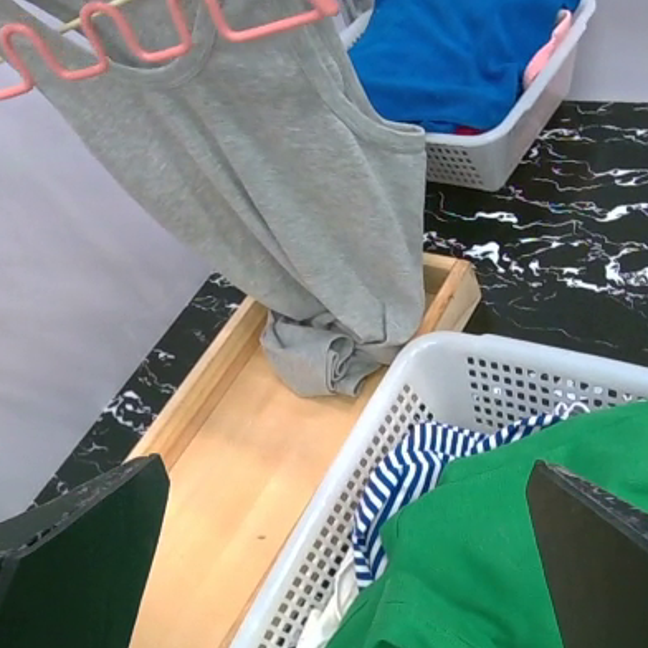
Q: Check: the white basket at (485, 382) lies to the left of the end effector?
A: no
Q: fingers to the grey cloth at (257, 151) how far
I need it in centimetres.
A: 41.0 cm
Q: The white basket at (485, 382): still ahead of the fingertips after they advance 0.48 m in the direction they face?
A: no
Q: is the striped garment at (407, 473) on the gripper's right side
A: yes
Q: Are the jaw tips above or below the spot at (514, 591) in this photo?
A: above
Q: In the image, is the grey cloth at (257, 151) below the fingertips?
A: no
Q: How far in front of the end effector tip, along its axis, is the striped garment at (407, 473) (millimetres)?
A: 171 mm
